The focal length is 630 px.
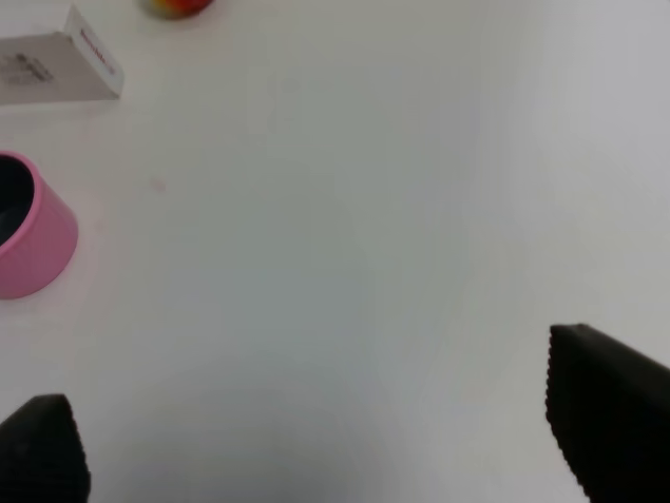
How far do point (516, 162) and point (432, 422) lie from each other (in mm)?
173

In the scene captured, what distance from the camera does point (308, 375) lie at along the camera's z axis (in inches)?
13.46

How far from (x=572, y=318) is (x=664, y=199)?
0.10 m

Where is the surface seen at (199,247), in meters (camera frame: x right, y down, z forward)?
(-0.085, -0.003, 0.400)

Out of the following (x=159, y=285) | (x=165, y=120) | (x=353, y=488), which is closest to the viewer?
(x=353, y=488)

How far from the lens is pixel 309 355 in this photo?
34.8 centimetres

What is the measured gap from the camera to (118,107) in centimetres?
48.2

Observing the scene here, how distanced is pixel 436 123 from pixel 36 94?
0.991 ft

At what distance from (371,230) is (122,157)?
19.3cm

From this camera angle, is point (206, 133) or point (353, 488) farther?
point (206, 133)

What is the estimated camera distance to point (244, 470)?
319 millimetres

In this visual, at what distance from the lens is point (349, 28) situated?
48.8cm

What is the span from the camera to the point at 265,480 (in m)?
0.32

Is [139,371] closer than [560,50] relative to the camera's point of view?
Yes

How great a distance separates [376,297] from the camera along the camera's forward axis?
361mm

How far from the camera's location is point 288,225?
39.9 cm

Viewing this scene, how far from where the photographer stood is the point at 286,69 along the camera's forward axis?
47.6 centimetres

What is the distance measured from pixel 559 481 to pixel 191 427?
0.603 feet

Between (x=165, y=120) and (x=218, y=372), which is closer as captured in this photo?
(x=218, y=372)

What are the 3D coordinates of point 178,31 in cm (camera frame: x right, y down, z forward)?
(-12.6, -17.8, 52.0)

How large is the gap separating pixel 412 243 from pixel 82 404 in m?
0.21

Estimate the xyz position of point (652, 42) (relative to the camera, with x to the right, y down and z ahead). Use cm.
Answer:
(21.3, -14.0, 43.2)

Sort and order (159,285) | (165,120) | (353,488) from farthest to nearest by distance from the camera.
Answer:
1. (165,120)
2. (159,285)
3. (353,488)
